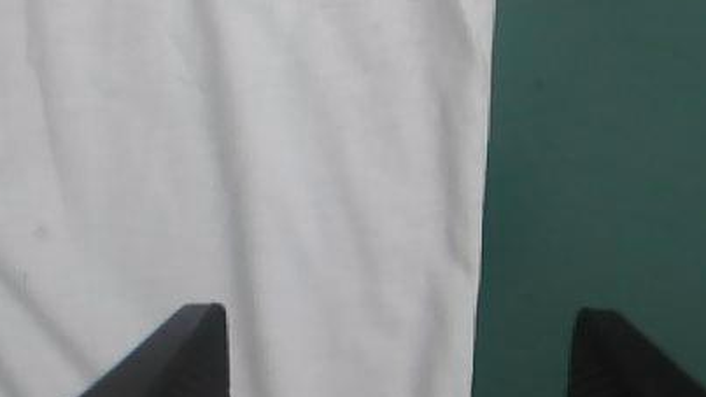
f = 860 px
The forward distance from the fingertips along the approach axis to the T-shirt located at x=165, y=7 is 17.2 cm.
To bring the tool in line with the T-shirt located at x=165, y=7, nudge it left.
